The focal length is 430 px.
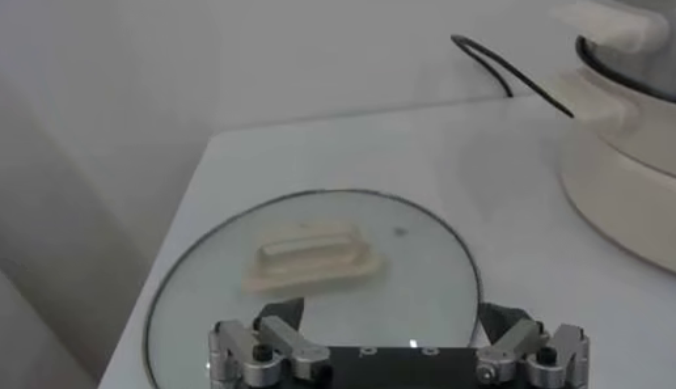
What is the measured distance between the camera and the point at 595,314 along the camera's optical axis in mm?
318

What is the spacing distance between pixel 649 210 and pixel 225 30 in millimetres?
512

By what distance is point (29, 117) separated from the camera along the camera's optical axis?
607mm

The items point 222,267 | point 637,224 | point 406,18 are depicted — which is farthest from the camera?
point 406,18

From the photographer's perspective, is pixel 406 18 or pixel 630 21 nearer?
pixel 630 21

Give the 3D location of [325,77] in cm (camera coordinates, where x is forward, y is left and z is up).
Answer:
(61.2, 1.6, 16.3)

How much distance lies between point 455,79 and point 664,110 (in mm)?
360

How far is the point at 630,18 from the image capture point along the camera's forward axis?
28.4 cm

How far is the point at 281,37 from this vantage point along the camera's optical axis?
1.895ft

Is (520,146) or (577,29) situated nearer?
(577,29)

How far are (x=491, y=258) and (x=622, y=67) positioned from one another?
186 millimetres

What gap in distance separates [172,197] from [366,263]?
0.447m

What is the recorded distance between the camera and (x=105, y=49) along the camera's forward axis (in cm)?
56.9

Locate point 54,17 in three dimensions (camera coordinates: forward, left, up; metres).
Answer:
(0.545, 0.340, 0.212)

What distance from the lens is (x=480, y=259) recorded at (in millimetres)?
380

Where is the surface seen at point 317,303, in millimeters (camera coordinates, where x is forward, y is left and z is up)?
(356, 16, -90)

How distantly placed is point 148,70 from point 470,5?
1.428 ft

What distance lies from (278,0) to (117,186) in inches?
14.52

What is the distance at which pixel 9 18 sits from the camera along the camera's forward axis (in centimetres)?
54.2

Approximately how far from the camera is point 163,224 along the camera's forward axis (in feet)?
2.356

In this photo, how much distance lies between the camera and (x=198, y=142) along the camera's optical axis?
0.650 meters

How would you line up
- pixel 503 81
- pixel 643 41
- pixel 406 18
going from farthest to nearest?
pixel 503 81
pixel 406 18
pixel 643 41

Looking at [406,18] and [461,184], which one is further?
[406,18]
